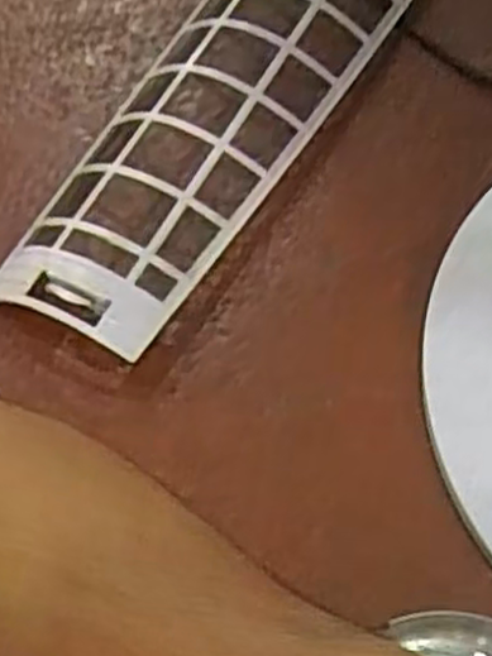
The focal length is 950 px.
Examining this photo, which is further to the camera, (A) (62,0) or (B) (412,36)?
(A) (62,0)

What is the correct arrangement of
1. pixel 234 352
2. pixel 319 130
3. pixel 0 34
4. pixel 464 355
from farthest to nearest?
pixel 0 34 > pixel 319 130 > pixel 234 352 > pixel 464 355

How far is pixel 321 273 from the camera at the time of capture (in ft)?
1.704

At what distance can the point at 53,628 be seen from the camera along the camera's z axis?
173mm

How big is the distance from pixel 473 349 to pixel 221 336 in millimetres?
136

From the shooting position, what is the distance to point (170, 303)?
0.502 metres

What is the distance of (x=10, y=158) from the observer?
23.06 inches

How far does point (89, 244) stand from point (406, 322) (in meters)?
0.173

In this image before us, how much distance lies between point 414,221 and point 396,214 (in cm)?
1.2

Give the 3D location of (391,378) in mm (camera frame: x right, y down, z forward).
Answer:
(74, 26, 479)

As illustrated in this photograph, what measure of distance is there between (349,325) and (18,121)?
10.13 inches

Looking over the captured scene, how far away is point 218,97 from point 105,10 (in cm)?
12.8

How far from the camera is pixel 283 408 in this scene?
0.501m

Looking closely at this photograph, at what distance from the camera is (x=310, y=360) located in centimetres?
49.9

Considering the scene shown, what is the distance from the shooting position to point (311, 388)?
0.495 meters

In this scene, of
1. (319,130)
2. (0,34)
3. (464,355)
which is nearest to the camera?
(464,355)

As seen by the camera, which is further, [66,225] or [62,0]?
[62,0]

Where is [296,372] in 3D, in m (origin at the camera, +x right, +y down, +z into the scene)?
(0.027, 0.023, 0.500)

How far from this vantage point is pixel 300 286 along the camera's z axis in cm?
51.8

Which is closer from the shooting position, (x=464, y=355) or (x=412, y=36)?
(x=464, y=355)

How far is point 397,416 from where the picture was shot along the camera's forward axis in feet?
1.564

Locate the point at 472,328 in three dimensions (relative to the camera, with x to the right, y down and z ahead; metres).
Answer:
(0.113, 0.000, 0.469)

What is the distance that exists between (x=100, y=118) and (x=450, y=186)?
0.224 metres
